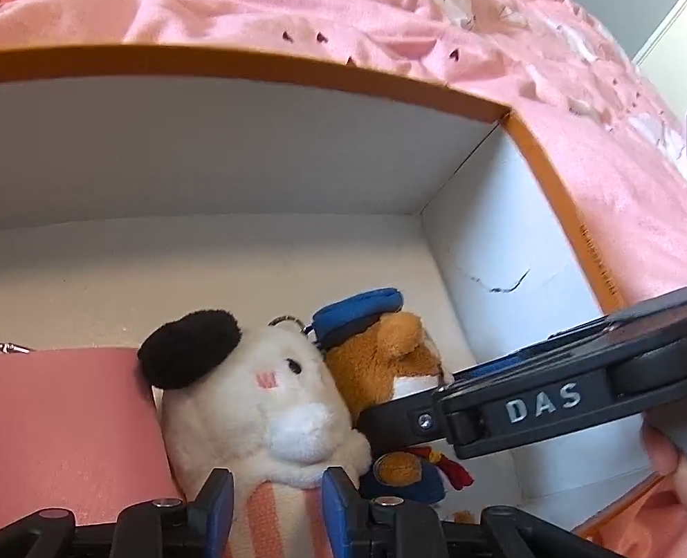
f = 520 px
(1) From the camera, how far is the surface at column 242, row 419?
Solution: 16.2 centimetres.
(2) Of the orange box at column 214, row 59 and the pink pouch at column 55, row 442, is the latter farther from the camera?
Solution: No.
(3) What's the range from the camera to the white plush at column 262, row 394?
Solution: 16.6 centimetres.
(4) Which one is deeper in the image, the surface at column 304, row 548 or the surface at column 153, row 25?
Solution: The surface at column 153, row 25.
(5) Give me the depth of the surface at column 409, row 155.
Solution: 29.5 centimetres.
